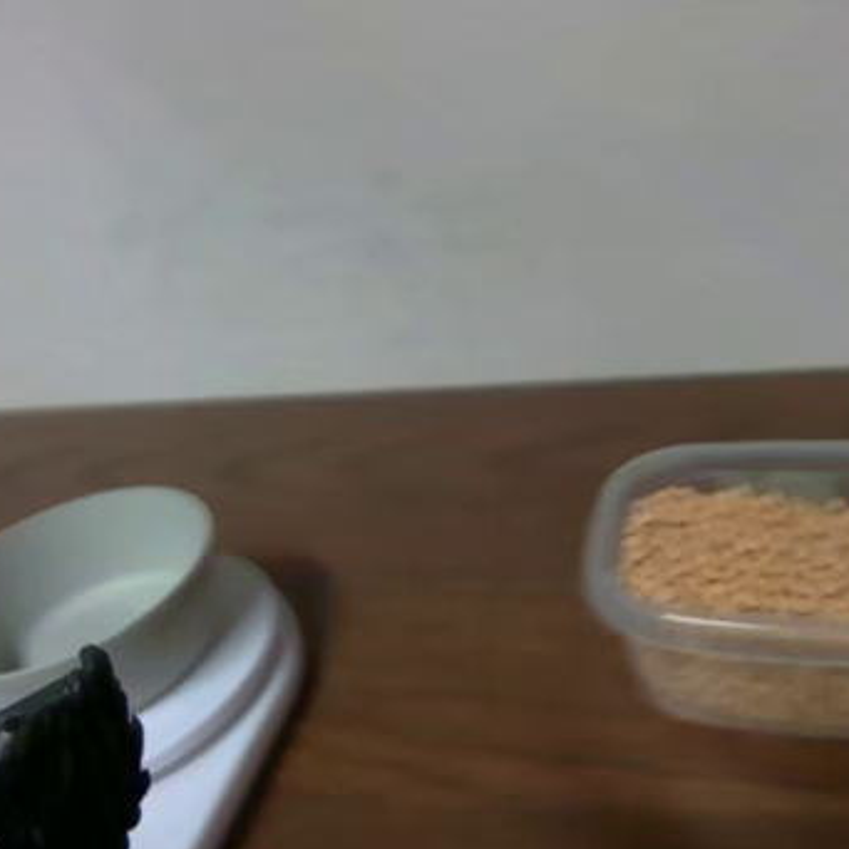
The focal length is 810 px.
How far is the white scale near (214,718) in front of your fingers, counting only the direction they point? Roughly 6.7 inches ahead of the tips.
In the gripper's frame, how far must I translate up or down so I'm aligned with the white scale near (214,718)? Move the gripper 6.3 inches down.
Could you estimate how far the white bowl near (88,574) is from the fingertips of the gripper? 13.9 inches from the fingertips.
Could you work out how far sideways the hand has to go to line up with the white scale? Probably 4.7 inches to the left.
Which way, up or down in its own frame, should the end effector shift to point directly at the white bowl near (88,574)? You'd move down.
